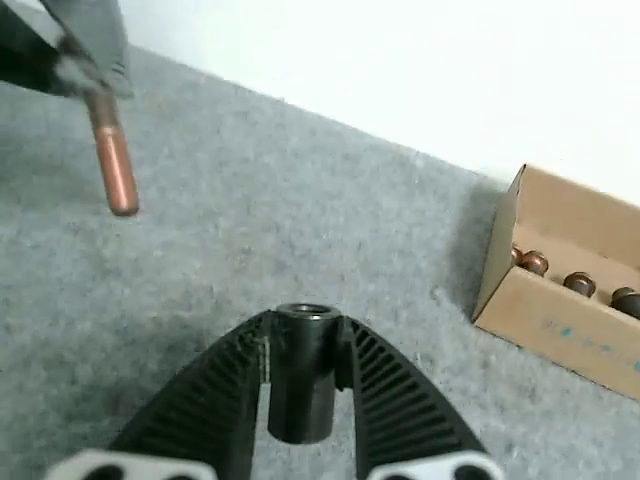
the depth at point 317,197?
I'd say 35.5 cm.
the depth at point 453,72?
I'd say 40.6 cm.
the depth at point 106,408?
I'd say 19.6 cm.
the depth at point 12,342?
I'd say 20.9 cm.
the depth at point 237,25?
I'd say 44.6 cm.
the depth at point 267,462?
I'd say 19.4 cm.
